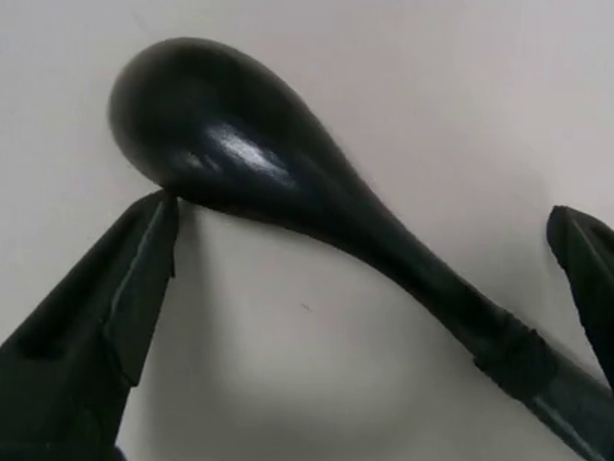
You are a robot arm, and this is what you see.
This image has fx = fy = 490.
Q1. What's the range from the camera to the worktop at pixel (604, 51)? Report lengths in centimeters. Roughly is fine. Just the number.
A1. 13

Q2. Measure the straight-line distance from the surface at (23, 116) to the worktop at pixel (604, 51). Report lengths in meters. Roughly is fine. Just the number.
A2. 0.15

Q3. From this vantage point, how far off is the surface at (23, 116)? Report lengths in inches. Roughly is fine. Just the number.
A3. 4

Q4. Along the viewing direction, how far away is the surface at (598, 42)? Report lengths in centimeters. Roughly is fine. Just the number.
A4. 13

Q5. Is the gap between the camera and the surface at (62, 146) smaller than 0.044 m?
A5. no

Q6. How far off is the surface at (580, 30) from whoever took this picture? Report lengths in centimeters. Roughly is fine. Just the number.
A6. 13

